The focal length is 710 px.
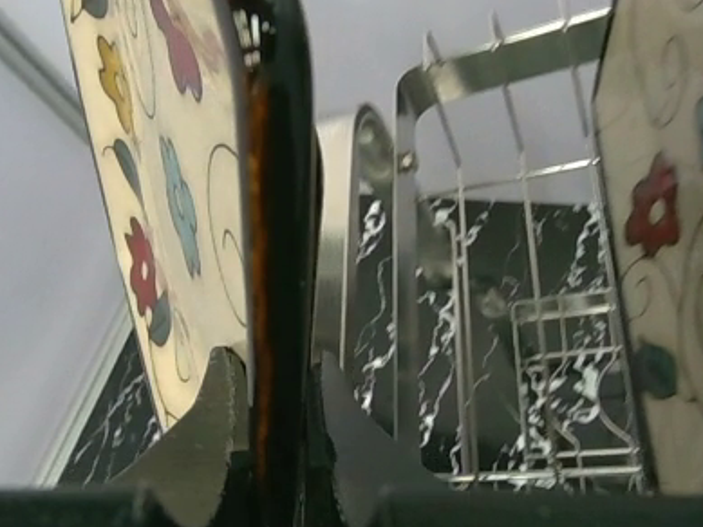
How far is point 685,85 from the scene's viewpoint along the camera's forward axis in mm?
234

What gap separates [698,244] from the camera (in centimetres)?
22.6

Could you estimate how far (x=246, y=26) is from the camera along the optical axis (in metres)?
0.079

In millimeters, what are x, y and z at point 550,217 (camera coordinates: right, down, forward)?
(194, -45, 716)

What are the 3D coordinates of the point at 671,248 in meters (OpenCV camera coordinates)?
(0.106, -0.005, 0.246)

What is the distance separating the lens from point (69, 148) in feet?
2.770

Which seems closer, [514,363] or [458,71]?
[458,71]

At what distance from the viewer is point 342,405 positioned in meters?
0.108

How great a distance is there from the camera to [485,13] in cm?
53.4

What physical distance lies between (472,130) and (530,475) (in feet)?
1.005

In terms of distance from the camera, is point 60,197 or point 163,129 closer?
point 163,129

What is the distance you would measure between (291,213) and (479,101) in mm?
566

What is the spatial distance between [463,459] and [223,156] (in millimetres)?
538

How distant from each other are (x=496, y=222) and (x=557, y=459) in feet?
0.821

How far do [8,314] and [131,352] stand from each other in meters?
0.149

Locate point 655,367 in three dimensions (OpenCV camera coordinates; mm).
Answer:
(104, 36, 252)

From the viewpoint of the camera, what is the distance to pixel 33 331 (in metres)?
0.825

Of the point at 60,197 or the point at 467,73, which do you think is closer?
the point at 467,73

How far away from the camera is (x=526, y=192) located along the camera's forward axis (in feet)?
2.312

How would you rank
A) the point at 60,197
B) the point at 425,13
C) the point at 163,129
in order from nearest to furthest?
the point at 163,129 < the point at 425,13 < the point at 60,197

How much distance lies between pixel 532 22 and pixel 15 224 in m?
0.597

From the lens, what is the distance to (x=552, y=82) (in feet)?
1.887

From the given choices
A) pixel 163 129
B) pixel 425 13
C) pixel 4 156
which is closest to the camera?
pixel 163 129
